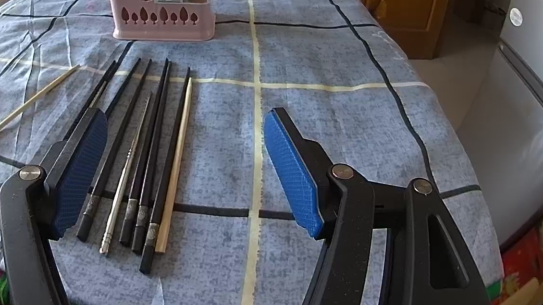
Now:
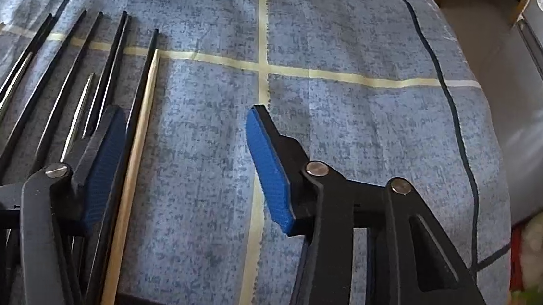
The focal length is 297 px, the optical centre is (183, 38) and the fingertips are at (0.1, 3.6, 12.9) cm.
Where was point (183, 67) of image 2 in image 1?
[208, 85]
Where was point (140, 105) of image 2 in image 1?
[183, 105]
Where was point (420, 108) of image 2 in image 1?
[368, 100]
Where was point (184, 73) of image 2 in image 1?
[209, 88]
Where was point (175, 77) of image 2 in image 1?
[203, 91]
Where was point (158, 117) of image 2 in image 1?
[194, 110]
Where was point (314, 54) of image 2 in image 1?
[290, 76]
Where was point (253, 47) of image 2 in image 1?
[251, 74]
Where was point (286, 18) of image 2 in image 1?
[272, 58]
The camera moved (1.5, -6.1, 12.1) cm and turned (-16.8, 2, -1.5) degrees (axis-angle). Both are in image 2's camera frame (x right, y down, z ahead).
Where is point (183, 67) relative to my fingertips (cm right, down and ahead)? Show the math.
In image 1: (208, 85)
Lens distortion: small
Without the rotation = (208, 85) rotated by (16.8, -2, 1.5) degrees = (197, -2)
Disparity in y = -2 - 67 = -69 px
Pixels from centre = -2 - 38 = -40 px
Depth = (focal length × move down - pixels from centre × move ahead) / disparity = (297 × (-6.1) - (-40) × 12.1) / (-69) = (-1811.7 - (-484)) / (-69) = -1327.7 / (-69) = 19.2 cm
Right of the camera = (x - centre x) × depth / focal length = (183 - 183) × 19.2 / 297 = 0.0 cm
Down from the camera = (y - centre y) × depth / focal length = (67 - 38) × 19.2 / 297 = 1.9 cm
Offset = (right, down, depth) - fingertips = (0.0, 1.9, 19.2) - (0.1, 3.6, 12.9) = (-0.1, -1.7, 6.3) cm
Would the fingertips close on that exact spot? no
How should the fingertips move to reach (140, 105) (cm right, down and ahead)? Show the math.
In image 1: (183, 105)
Lens distortion: small
Without the rotation = (183, 105) rotated by (16.8, -2, 1.5) degrees = (172, 17)
Disparity in y = 17 - 105 = -88 px
Pixels from centre = 17 - 38 = -21 px
Depth = (focal length × move down - pixels from centre × move ahead) / disparity = (297 × (-6.1) - (-21) × 12.1) / (-88) = (-1811.7 - (-254.1)) / (-88) = -1557.6 / (-88) = 17.7 cm
Right of the camera = (x - centre x) × depth / focal length = (140 - 183) × 17.7 / 297 = -2.6 cm
Down from the camera = (y - centre y) × depth / focal length = (105 - 38) × 17.7 / 297 = 4.0 cm
Offset = (right, down, depth) - fingertips = (-2.6, 4.0, 17.7) - (0.1, 3.6, 12.9) = (-2.7, 0.4, 4.8) cm
Would the fingertips close on that exact spot? no
